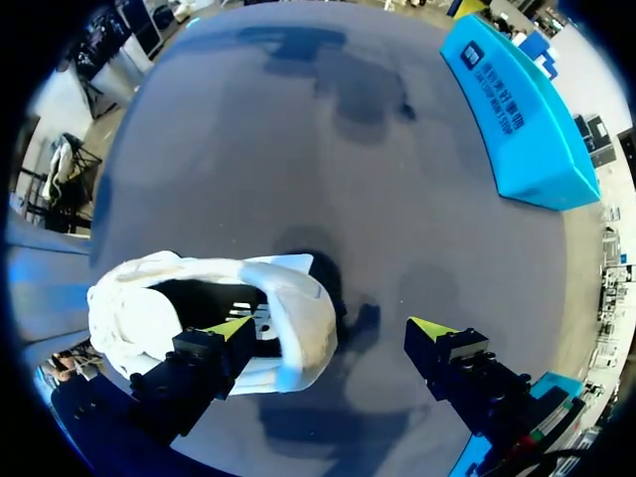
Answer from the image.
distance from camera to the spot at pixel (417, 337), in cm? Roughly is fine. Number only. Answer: 9
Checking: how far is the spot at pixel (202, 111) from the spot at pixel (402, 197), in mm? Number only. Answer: 280
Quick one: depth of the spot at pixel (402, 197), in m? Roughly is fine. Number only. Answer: 0.21
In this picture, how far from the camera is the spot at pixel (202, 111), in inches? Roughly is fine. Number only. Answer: 8
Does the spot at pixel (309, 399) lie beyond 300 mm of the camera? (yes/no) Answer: no
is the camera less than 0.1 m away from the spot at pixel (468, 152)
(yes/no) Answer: no
